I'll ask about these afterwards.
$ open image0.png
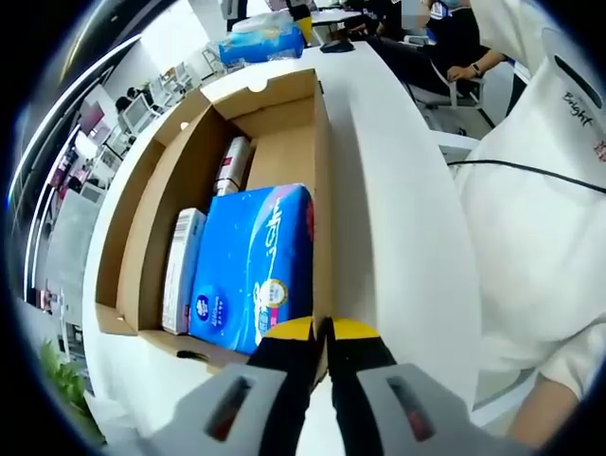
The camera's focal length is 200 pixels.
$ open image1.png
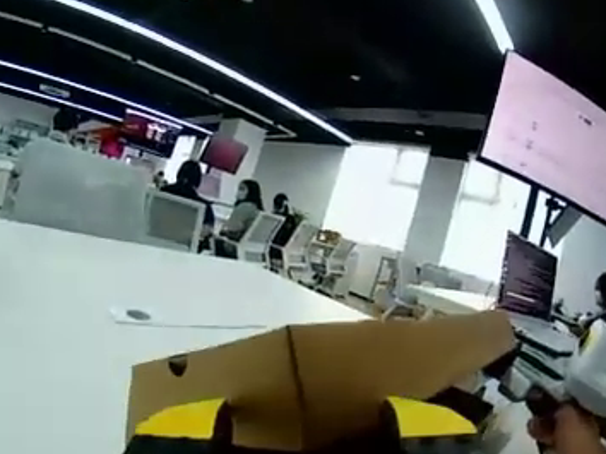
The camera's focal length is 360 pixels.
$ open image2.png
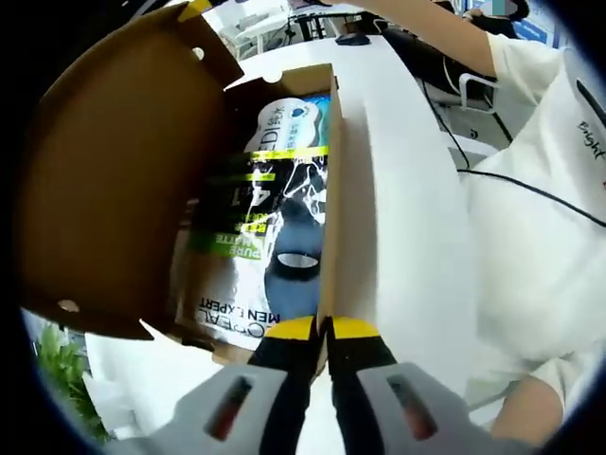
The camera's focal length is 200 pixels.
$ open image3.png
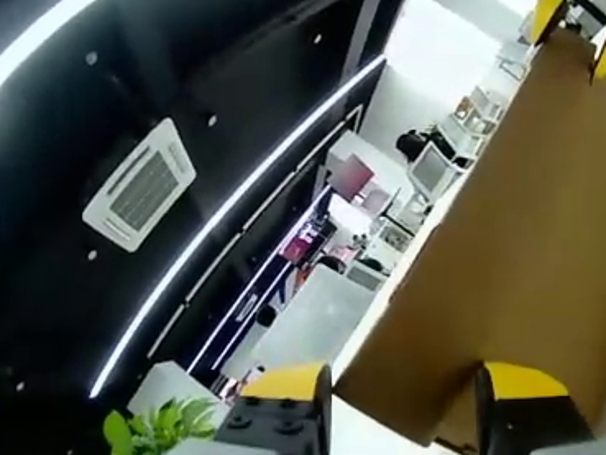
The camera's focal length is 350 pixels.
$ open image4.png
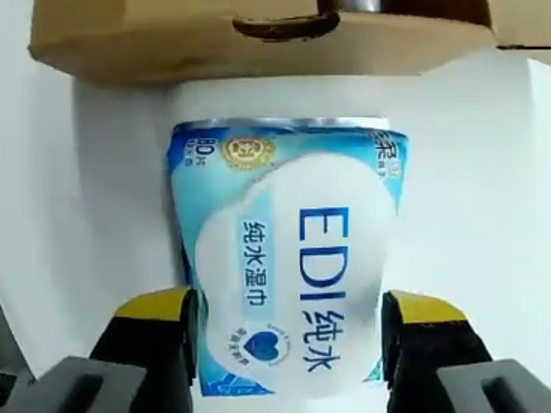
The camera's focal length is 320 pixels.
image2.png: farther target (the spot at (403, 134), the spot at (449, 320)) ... the spot at (403, 134)
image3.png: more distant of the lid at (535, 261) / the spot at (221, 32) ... the spot at (221, 32)
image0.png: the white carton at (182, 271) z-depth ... 0.143 m
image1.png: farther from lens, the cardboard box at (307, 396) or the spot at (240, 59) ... the spot at (240, 59)
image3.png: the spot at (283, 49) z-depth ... 3.329 m
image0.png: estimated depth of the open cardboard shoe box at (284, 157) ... 0.250 m
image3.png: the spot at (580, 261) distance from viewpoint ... 0.133 m
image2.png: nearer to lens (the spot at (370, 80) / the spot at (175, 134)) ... the spot at (175, 134)
